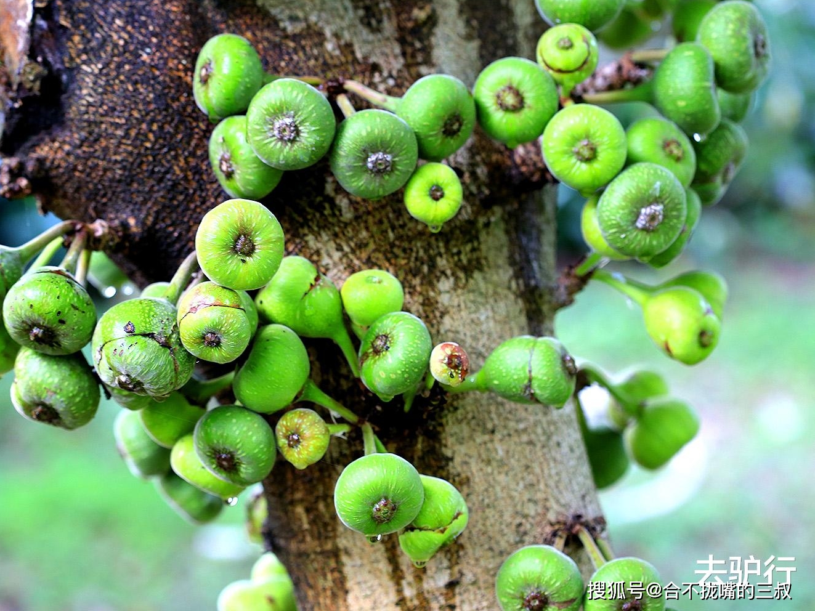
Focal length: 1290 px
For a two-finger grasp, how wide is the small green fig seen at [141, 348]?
3.5 cm
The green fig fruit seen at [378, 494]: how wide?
3.0 cm
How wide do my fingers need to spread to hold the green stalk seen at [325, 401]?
0.5 cm
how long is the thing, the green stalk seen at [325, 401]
2.3 cm
